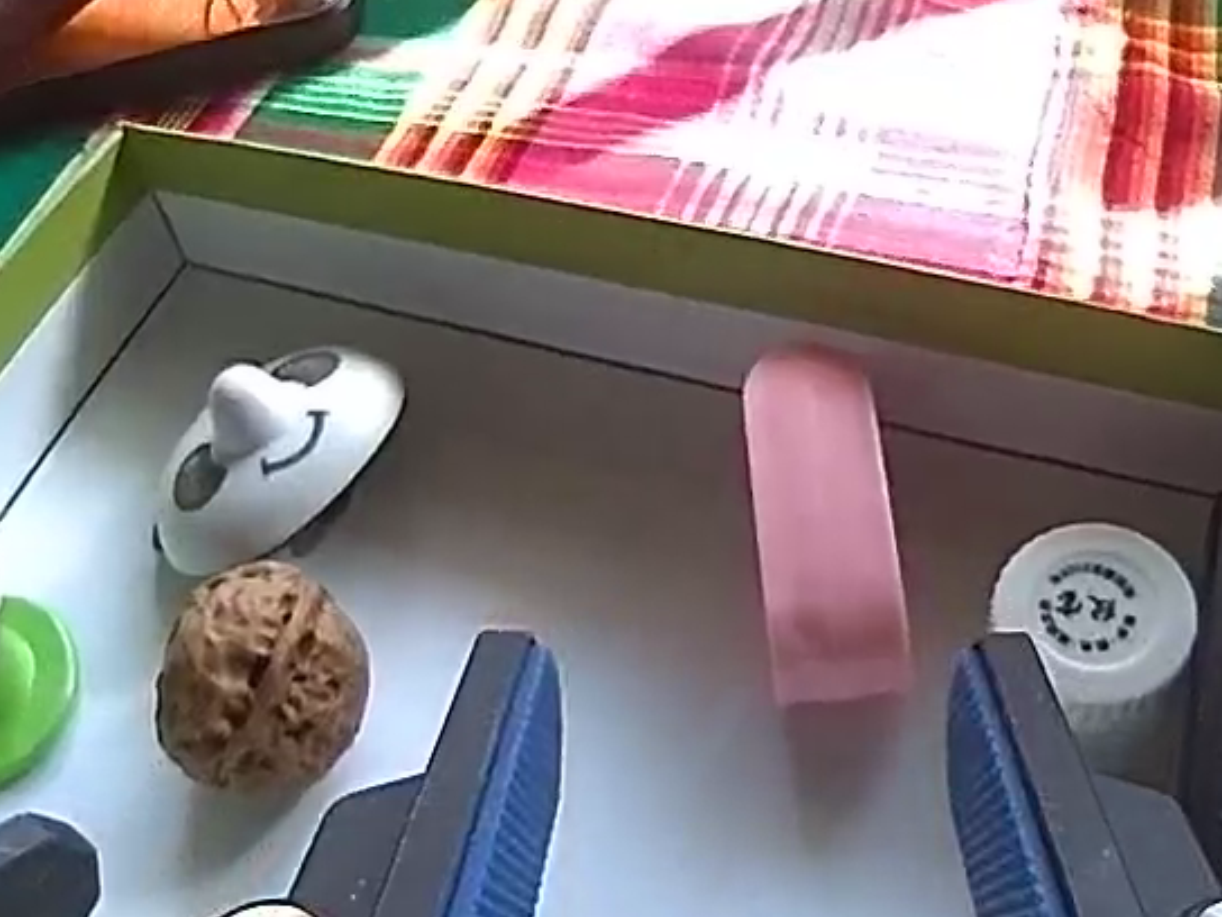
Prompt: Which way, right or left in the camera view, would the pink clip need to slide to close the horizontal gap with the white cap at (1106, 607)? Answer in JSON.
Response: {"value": "right"}

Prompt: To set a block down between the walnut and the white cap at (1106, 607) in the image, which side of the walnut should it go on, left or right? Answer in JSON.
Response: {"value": "right"}

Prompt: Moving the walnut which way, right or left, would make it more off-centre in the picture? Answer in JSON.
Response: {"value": "left"}

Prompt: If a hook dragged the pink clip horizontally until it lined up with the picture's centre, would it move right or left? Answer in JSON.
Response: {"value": "left"}

